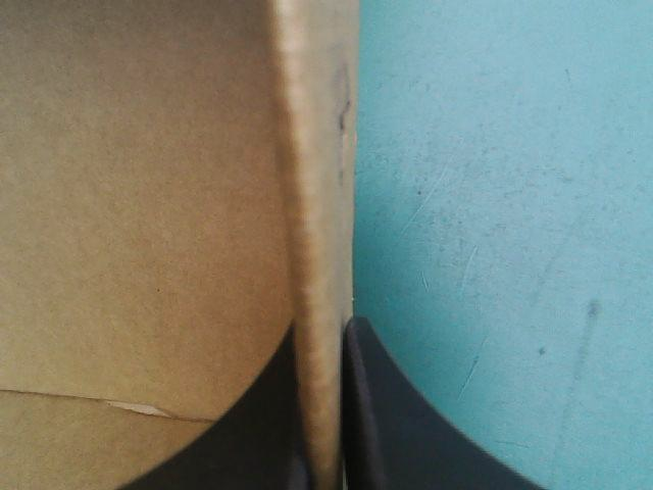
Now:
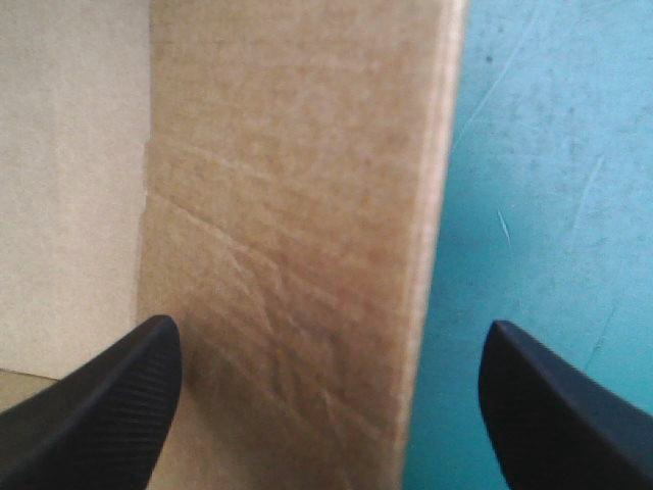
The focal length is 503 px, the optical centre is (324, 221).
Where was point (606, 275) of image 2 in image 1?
[480, 314]
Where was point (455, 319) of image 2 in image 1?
[395, 336]
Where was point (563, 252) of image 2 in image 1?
[456, 299]
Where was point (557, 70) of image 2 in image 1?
[453, 202]
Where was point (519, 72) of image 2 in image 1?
[434, 201]
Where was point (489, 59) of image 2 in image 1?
[419, 193]
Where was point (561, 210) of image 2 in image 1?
[455, 274]
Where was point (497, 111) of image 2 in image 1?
[423, 219]
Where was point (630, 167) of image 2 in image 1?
[490, 254]
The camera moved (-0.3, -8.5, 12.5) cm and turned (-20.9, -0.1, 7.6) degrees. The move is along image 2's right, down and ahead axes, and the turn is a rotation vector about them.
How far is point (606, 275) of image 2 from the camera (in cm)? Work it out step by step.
Same point in image 1: (480, 314)
Lens distortion: small
With the camera's turn undone = (480, 314) rotated by (20.9, 0.1, -7.6) degrees = (481, 107)
Parallax in y = 107 - 275 = -168 px
Pixels from centre = 107 - 221 = -114 px
Depth = (focal length * move down - pixels from centre * move ahead) / parallax = (503 * (-8.5) - (-114) * 12.5) / (-168) = (-4275.5 - (-1425)) / (-168) = -2850.5 / (-168) = 17.0 cm
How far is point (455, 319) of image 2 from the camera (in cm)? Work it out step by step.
Same point in image 1: (395, 336)
Lens distortion: small
With the camera's turn undone = (395, 336) rotated by (20.9, 0.1, -7.6) degrees = (397, 140)
Parallax in y = 140 - 319 = -179 px
Pixels from centre = 140 - 221 = -81 px
Depth = (focal length * move down - pixels from centre * move ahead) / parallax = (503 * (-8.5) - (-81) * 12.5) / (-179) = (-4275.5 - (-1012.5)) / (-179) = -3263 / (-179) = 18.2 cm
